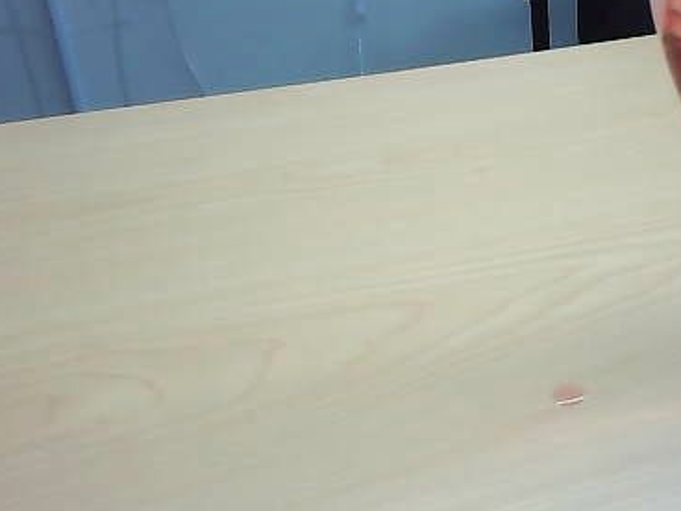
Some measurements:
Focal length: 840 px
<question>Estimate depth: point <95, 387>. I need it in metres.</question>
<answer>0.385 m</answer>
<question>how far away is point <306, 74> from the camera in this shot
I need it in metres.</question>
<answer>2.024 m</answer>
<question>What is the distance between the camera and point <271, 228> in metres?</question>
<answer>0.505 m</answer>
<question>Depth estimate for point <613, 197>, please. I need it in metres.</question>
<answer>0.506 m</answer>
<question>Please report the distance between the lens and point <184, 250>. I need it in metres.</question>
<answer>0.490 m</answer>
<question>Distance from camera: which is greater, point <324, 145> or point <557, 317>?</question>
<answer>Point <324, 145></answer>
